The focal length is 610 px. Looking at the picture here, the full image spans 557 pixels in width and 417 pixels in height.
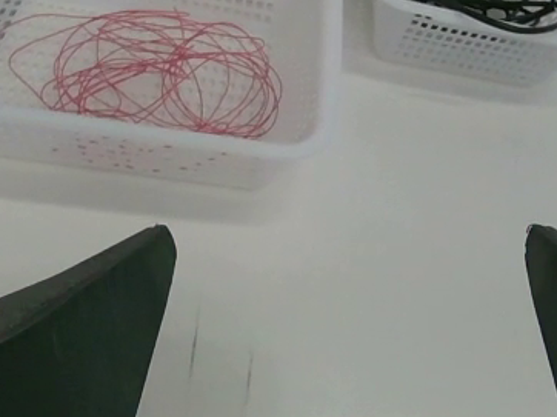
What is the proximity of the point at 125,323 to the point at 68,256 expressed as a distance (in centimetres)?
36.8

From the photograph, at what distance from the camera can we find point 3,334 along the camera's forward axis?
8.7 centimetres

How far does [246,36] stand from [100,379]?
536mm

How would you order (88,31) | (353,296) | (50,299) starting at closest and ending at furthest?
(50,299), (353,296), (88,31)

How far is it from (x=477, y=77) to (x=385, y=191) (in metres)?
0.199

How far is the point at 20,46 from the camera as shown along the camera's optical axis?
562mm

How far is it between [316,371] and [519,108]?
368 mm

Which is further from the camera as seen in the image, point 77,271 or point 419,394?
point 419,394

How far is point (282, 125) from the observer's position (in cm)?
53.0

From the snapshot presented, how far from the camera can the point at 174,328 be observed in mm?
453

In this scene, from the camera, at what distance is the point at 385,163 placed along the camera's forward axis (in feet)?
1.829

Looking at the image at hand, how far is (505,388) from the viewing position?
0.460 m

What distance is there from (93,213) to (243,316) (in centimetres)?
14.3

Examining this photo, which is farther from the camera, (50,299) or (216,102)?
(216,102)

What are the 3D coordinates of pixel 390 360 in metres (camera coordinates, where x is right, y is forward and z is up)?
(0.086, 0.461, -0.116)

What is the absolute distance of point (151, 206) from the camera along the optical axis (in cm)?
50.0

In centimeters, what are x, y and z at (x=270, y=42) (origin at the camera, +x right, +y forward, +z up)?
(-0.8, 61.1, 16.9)

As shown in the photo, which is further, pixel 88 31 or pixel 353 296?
pixel 88 31

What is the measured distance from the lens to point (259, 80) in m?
0.580

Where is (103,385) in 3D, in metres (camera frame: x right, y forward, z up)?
(-0.031, 0.115, -0.032)

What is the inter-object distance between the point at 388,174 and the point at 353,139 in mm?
49

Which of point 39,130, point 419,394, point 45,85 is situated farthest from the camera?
point 45,85

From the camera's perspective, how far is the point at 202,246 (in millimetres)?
490
